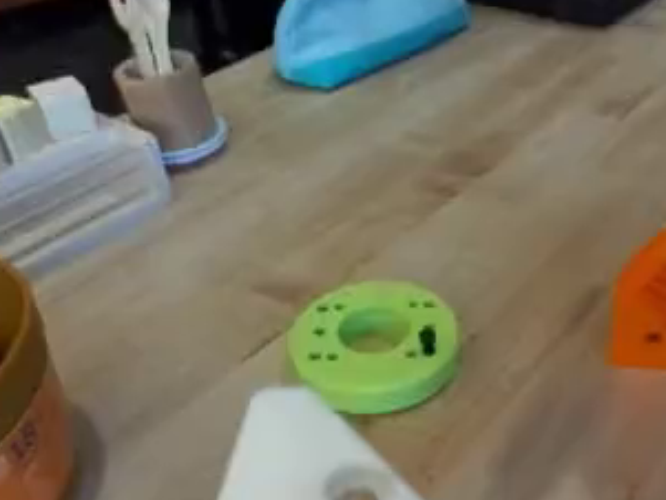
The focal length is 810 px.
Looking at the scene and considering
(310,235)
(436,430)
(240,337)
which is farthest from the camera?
(310,235)

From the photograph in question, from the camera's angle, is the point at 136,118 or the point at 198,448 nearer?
the point at 198,448

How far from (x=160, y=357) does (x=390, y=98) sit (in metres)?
0.341

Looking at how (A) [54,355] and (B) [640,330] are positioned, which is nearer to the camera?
(B) [640,330]

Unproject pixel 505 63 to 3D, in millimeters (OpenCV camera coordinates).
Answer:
(161, -174, 741)

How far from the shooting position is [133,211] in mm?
567

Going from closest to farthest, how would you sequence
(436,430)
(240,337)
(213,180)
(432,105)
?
(436,430), (240,337), (213,180), (432,105)

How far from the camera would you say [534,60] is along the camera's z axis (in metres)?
0.741

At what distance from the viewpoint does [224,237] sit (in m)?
0.547

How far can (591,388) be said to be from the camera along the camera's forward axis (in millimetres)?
390

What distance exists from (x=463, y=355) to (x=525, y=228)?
0.423 feet

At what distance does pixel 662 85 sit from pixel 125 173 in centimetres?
44.4

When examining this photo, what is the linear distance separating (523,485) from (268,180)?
0.326 m

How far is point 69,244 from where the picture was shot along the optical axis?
0.541 m

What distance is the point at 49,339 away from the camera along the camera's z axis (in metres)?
0.479

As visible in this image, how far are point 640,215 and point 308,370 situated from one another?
25.6 centimetres

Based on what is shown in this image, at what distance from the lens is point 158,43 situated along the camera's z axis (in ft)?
2.056

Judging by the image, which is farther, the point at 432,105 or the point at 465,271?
the point at 432,105

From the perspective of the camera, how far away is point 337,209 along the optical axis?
561 mm

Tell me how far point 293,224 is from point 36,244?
0.158m

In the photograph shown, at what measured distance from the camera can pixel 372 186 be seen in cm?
57.9

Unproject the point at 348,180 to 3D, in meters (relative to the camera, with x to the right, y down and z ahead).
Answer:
(0.012, -0.050, 0.591)

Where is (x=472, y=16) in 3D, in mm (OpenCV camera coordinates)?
(147, -245, 847)
